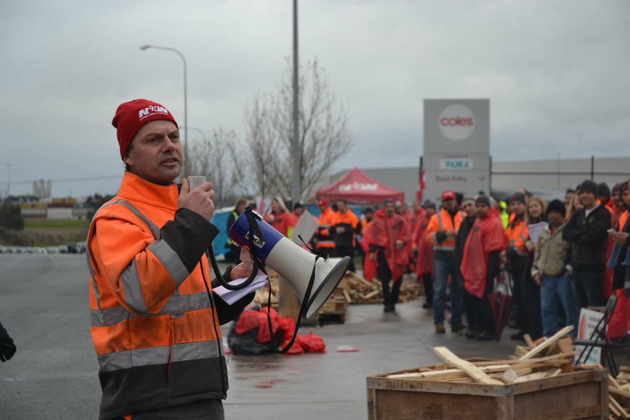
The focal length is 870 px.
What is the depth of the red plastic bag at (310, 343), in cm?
1068.0
